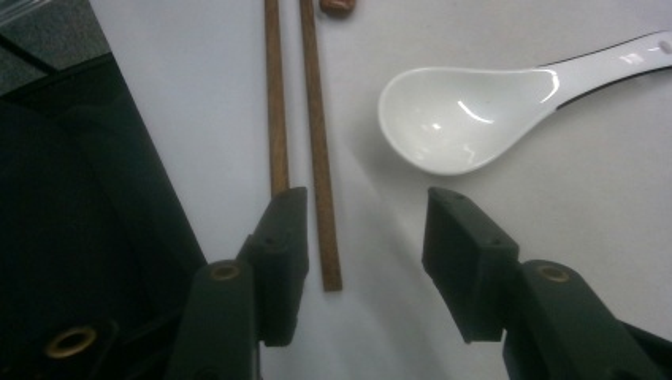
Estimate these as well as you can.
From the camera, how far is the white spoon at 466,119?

It's 12.6 cm away.

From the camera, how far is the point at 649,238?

It's 12.5 cm away.

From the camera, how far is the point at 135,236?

It's 18.6 cm away.

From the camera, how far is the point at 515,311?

It's 6.5 cm away.

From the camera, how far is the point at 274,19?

It's 15.3 cm away.

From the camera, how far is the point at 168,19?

It's 15.8 cm away.

